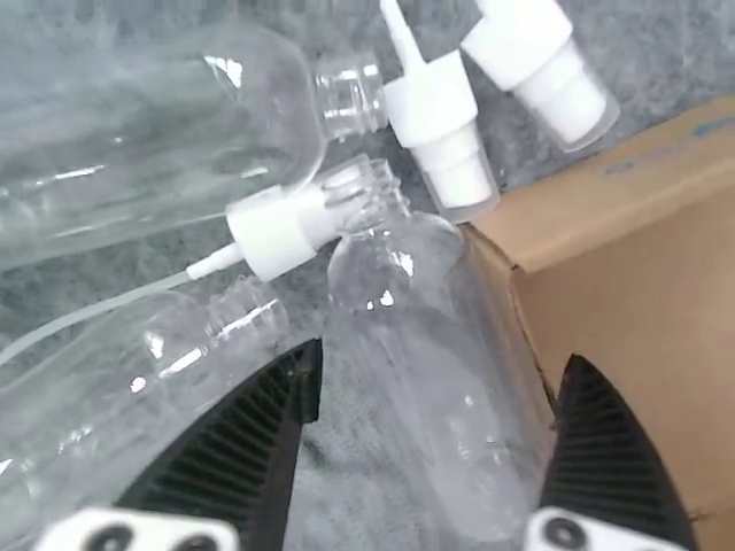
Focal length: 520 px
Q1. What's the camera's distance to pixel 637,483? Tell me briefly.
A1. Along the camera's viewing axis, pixel 637,483 is 10.2 cm out.

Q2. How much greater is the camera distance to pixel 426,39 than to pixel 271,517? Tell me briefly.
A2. The range offset of pixel 426,39 beyond pixel 271,517 is 9.1 cm.

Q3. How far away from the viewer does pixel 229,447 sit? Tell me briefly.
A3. The depth of pixel 229,447 is 9.5 cm.

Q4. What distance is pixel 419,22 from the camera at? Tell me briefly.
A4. Pixel 419,22 is at a depth of 18.0 cm.

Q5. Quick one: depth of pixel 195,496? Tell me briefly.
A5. The photo places pixel 195,496 at a depth of 8.3 cm.

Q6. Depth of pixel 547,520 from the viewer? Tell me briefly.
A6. Pixel 547,520 appears at a camera distance of 8.7 cm.

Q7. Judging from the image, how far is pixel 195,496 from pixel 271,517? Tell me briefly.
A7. The distance from pixel 195,496 to pixel 271,517 is 1.5 cm.

